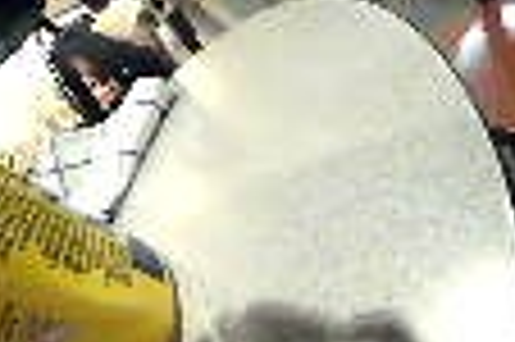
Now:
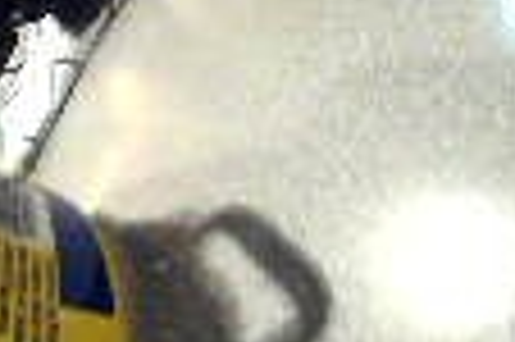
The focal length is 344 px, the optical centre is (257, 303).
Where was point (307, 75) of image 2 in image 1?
[293, 130]
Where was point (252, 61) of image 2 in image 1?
[263, 130]
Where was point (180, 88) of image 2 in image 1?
[218, 157]
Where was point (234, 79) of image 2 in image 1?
[252, 143]
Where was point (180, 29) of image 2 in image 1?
[216, 119]
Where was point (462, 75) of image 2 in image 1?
[374, 103]
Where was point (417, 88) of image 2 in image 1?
[350, 119]
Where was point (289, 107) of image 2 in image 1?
[283, 150]
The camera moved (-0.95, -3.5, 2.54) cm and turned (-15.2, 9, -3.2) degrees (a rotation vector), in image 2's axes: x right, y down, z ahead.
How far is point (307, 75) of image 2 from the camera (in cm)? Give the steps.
Same point in image 1: (293, 130)
Lens distortion: too large to triangulate
Depth by eye ~ 6.1 cm
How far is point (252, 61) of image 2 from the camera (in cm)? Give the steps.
Same point in image 1: (263, 130)
Lens distortion: too large to triangulate
Depth by eye ~ 7.2 cm
